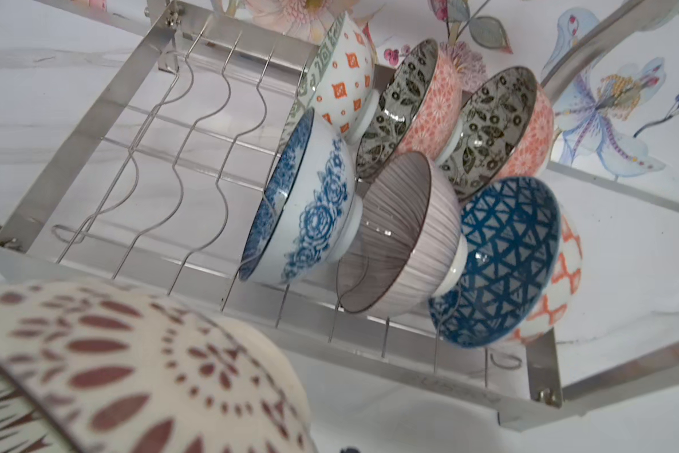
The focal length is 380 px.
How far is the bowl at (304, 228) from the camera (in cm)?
21.7
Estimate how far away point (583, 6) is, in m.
0.384
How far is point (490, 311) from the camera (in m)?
0.245
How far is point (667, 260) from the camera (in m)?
0.417
